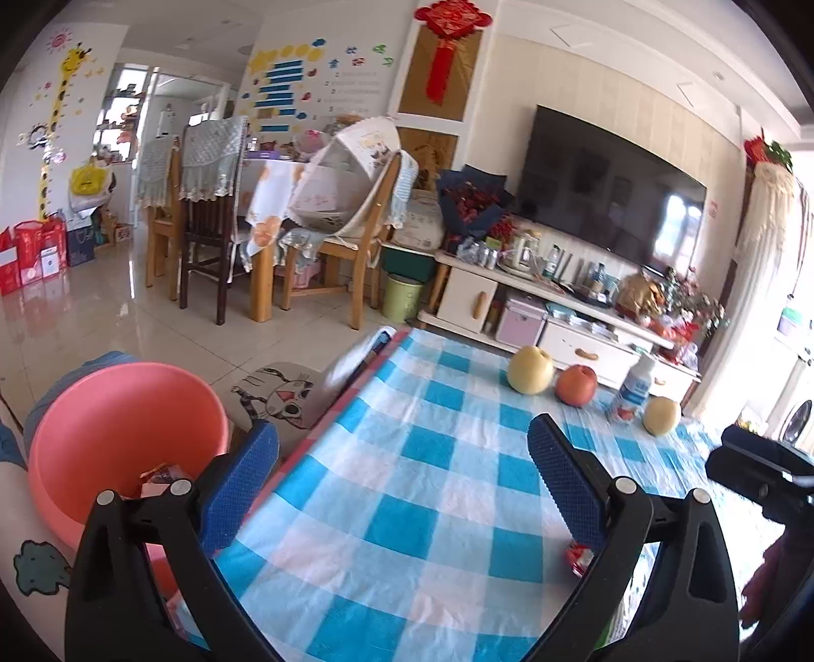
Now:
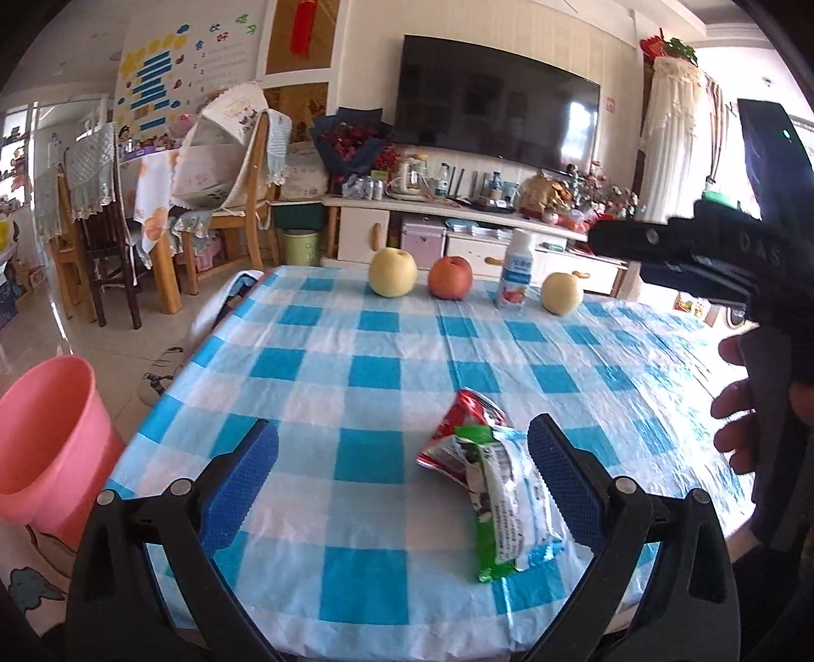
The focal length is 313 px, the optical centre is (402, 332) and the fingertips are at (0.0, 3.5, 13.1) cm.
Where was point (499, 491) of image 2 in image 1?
[624, 600]
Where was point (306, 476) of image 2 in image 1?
[463, 570]
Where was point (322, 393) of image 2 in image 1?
[475, 489]
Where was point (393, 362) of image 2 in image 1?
[531, 466]
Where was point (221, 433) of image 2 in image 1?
[376, 515]
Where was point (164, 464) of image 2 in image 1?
[306, 535]
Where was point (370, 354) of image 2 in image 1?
[512, 453]
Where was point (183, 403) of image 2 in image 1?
[329, 470]
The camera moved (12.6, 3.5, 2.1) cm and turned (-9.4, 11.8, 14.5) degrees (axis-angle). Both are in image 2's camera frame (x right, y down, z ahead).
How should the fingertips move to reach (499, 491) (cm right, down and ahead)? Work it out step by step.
Match in image 1: (624, 600)
Lens distortion: too large to triangulate
Depth by eye ≈ 18.1 cm
Right of the camera ≈ 6.5 cm
Down from the camera ≈ 10.5 cm
From the fingertips = (right, down, depth) - fingertips = (6.5, 10.5, 18.1) - (0.0, 3.5, 13.1) = (6.5, 7.0, 5.0) cm
Would closing now pinch that exact spot? no
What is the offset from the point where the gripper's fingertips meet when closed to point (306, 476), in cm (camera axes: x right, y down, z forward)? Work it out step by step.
Match in image 1: (463, 570)
Lens distortion: too large to triangulate
Depth by eye ≈ 21.9 cm
Right of the camera ≈ -7.5 cm
Down from the camera ≈ 11.4 cm
From the fingertips = (right, down, depth) - fingertips = (-7.5, 11.4, 21.9) - (0.0, 3.5, 13.1) = (-7.5, 7.9, 8.8) cm
Would closing now pinch that exact spot? no
